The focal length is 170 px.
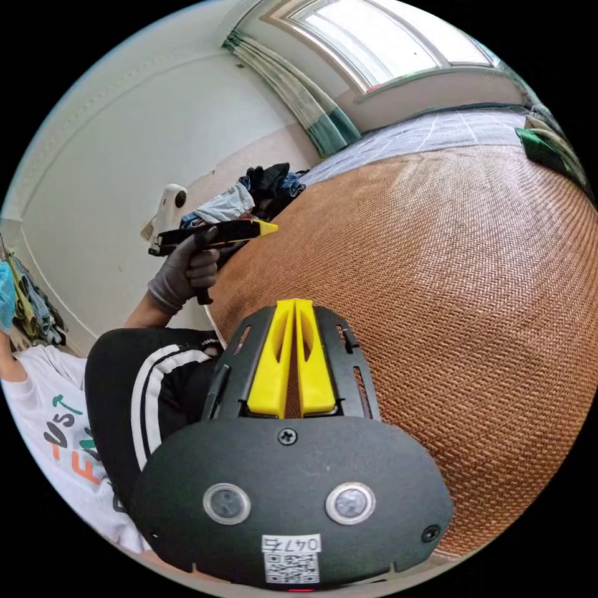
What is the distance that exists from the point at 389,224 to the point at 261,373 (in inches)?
12.33

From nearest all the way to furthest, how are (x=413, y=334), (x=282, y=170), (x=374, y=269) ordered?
(x=413, y=334)
(x=374, y=269)
(x=282, y=170)

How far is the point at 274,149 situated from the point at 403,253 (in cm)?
222.2

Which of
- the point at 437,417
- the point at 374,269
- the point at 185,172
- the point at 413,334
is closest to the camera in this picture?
the point at 437,417

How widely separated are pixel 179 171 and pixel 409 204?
1.98 meters

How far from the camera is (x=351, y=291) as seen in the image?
23.6 centimetres

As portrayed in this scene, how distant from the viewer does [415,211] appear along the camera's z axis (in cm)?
24.7

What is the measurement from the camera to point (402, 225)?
0.25m

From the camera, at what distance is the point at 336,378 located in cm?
7.0

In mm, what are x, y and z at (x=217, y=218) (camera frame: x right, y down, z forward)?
(-376, -381, 678)

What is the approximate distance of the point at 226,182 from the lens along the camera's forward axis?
145.0 cm

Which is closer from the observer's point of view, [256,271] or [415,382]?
[415,382]

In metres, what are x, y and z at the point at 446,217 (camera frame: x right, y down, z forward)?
(0.225, -0.134, 0.195)

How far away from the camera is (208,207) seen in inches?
26.59

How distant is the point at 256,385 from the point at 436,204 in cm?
36.7

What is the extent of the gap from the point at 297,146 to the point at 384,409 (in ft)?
8.42

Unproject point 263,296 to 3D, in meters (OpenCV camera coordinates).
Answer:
(-0.086, -0.016, 0.383)

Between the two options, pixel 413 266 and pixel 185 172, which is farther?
pixel 185 172

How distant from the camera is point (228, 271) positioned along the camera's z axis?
706 mm

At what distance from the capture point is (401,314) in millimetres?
169

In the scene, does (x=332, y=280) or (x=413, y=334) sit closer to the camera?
(x=413, y=334)

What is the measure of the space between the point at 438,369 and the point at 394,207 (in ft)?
1.03

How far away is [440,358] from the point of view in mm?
119
